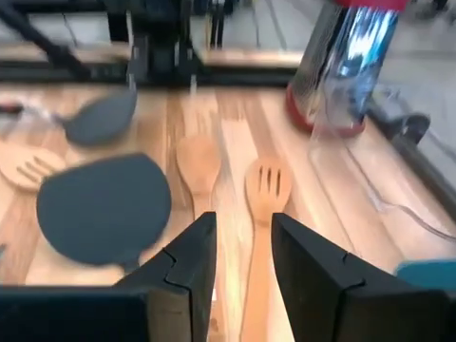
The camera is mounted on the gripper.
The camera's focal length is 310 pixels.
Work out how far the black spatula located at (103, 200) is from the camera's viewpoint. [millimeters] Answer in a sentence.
The estimated depth of the black spatula located at (103, 200) from the camera is 313 millimeters.
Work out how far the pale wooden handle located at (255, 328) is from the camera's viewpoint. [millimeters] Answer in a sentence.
The estimated depth of the pale wooden handle located at (255, 328) from the camera is 271 millimeters.
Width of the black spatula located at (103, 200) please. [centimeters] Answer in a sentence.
The estimated width of the black spatula located at (103, 200) is 12.6 centimeters.
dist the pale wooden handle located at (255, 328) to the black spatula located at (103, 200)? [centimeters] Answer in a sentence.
distance from the pale wooden handle located at (255, 328) to the black spatula located at (103, 200) is roughly 19.0 centimeters
